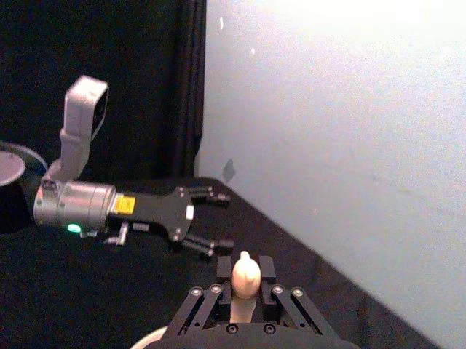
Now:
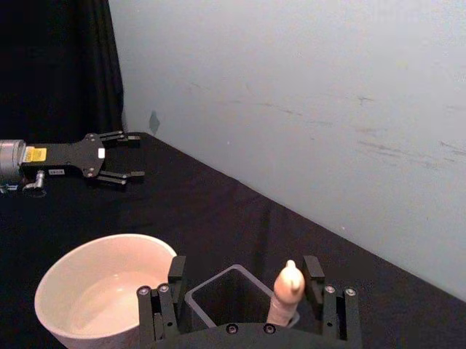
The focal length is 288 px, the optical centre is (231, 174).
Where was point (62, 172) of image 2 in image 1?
[146, 229]
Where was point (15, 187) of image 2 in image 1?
[95, 233]
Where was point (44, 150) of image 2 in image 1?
[133, 200]
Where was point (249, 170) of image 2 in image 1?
[336, 246]
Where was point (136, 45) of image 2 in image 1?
[224, 95]
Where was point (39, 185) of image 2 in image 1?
[122, 241]
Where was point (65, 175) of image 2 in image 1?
[148, 232]
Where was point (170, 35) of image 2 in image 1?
[263, 89]
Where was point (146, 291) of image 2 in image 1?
on the gripper
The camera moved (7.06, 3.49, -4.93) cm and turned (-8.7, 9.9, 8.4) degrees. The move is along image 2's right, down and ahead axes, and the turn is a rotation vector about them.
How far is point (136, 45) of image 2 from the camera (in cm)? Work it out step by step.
Match in image 1: (224, 95)
Lens distortion: small
With the camera's turn undone = (224, 95) rotated by (8.7, -9.9, -8.4) degrees = (156, 49)
Shift in x = 156 - 136 = 20 px
Pixels from centre = 156 - 231 = -75 px
Depth = (focal length * move right - pixels from centre * move ahead) / shift = (288 * 7.06 - (-75) * (-4.93)) / 20 = (2033.28 - 369.75) / 20 = 1663.53 / 20 = 83.2 cm
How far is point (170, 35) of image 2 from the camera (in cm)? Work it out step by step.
Match in image 1: (263, 89)
Lens distortion: small
With the camera's turn undone = (263, 89) rotated by (8.7, -9.9, -8.4) degrees = (197, 39)
Shift in x = 197 - 170 = 27 px
Pixels from centre = 197 - 231 = -34 px
Depth = (focal length * move right - pixels from centre * move ahead) / shift = (288 * 7.06 - (-34) * (-4.93)) / 27 = (2033.28 - 167.62) / 27 = 1865.66 / 27 = 69.1 cm
